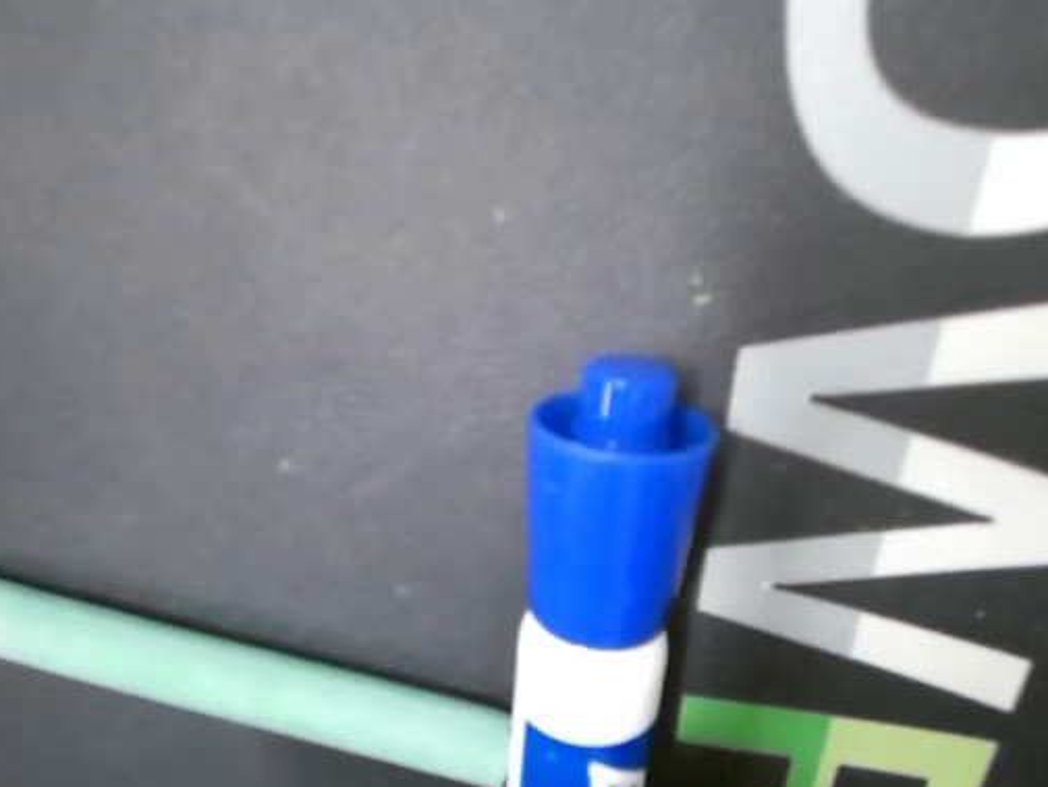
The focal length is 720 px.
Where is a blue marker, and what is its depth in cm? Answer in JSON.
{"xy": [621, 455], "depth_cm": 6.5}
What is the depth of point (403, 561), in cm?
9.2
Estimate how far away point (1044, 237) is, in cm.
6.7
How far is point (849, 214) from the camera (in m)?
0.068
